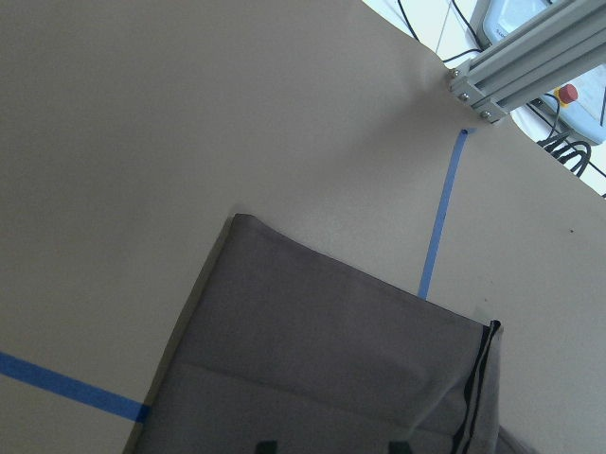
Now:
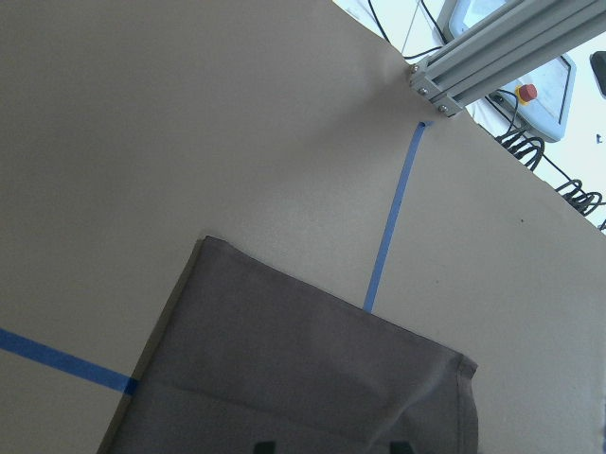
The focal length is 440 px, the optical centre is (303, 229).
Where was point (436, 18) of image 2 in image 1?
[469, 19]
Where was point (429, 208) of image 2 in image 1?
[474, 220]
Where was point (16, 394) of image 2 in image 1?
[50, 433]
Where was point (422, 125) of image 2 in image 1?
[464, 132]
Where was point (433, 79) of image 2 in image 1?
[475, 84]
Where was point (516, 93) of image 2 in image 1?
[556, 94]
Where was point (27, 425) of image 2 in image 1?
out of view
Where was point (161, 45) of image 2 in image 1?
[194, 56]
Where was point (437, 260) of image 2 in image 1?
[485, 275]
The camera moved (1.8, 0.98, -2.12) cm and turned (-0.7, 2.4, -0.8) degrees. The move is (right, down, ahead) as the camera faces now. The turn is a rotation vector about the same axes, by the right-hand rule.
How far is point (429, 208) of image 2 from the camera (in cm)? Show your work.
In image 1: (474, 220)
Lens distortion: small
With the camera's turn undone = (474, 220) rotated by (0.7, -2.4, 0.8) degrees = (453, 217)
Parallax in x = 453 - 429 = 24 px
Pixels from centre = 453 - 303 = 150 px
Depth = (focal length * move right - pixels from centre * move ahead) / parallax = (440 * 1.8 - 150 * (-2.12)) / 24 = (792 - (-318)) / 24 = 1110 / 24 = 46.2 cm
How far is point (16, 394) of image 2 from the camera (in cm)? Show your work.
In image 1: (50, 433)
Lens distortion: small
With the camera's turn undone = (50, 433) rotated by (0.7, -2.4, 0.8) degrees = (23, 428)
Parallax in y = 428 - 394 = 34 px
Pixels from centre = 428 - 229 = 199 px
Depth = (focal length * move down - pixels from centre * move ahead) / parallax = (440 * 0.98 - 199 * (-2.12)) / 34 = (431.2 - (-421.88)) / 34 = 853.08 / 34 = 25.1 cm
